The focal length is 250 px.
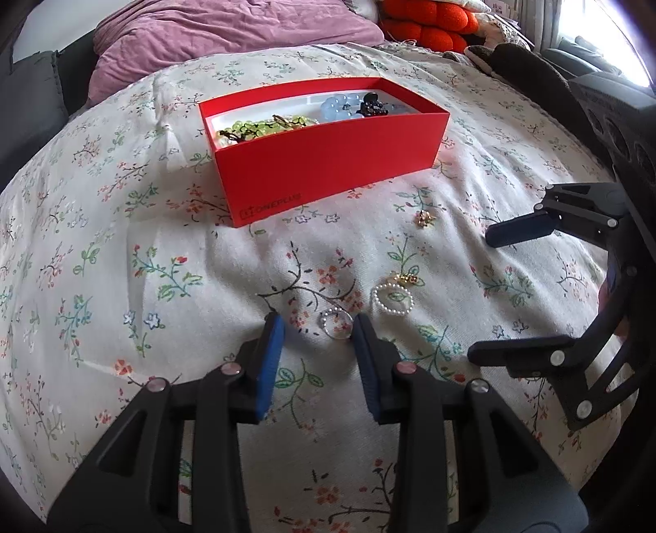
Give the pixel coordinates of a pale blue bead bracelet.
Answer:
(340, 108)

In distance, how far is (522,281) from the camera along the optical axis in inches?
5.10

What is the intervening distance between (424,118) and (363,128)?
56 millimetres

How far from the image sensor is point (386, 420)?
62mm

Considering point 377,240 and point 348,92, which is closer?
point 377,240

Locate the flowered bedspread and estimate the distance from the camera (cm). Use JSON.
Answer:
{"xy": [123, 254], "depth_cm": 12.8}

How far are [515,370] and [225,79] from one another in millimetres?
417

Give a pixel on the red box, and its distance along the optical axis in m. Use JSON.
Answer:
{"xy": [328, 164], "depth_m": 0.149}

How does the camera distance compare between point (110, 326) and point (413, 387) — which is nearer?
point (413, 387)

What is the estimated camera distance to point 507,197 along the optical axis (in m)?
0.179

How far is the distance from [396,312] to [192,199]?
15.3cm

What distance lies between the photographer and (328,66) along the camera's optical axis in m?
0.323

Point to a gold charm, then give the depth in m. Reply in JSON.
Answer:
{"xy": [406, 280], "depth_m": 0.133}

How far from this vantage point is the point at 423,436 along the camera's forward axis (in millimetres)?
47

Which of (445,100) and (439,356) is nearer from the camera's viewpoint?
(439,356)

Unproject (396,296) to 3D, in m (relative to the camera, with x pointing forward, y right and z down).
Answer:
(0.127, 0.042, 0.020)

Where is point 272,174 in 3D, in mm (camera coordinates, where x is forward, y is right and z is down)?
(136, -25, -47)

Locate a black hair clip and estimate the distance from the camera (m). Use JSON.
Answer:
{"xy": [371, 105], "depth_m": 0.174}

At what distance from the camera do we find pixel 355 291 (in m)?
0.127

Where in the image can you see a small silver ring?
[335,324]

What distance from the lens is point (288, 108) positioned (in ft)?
0.581

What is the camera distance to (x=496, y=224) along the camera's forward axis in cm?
14.2

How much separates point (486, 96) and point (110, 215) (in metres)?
0.599
